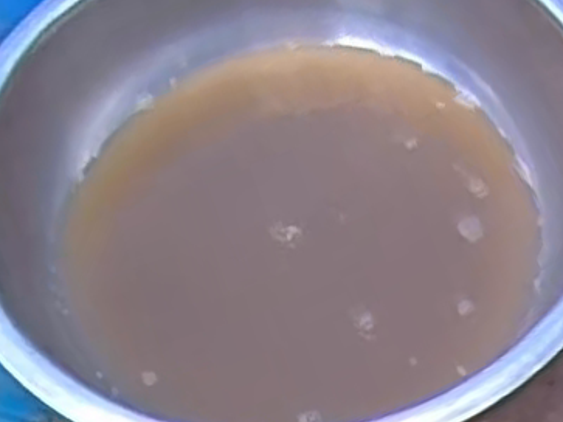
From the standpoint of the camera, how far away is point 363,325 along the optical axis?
1.991ft

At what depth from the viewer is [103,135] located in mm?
689

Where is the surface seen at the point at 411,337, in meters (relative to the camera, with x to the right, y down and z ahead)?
(0.077, 0.075, 0.603)

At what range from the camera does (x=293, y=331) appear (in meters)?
0.610

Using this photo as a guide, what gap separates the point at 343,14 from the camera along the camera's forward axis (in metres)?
0.708

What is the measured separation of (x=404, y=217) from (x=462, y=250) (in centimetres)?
4.3

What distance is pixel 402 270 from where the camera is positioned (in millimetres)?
627

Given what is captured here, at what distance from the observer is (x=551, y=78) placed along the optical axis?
614 millimetres

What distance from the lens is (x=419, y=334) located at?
603 millimetres

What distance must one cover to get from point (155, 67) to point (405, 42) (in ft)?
0.575

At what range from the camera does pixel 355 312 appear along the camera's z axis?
0.611 metres

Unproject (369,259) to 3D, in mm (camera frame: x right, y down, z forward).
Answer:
(55, 30, 631)

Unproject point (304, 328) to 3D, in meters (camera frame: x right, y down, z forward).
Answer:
(0.014, 0.070, 0.611)

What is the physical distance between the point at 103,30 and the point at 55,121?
7.0cm

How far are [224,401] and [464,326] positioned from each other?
151 millimetres

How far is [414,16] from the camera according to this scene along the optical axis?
679mm

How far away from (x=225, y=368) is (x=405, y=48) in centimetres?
26.3
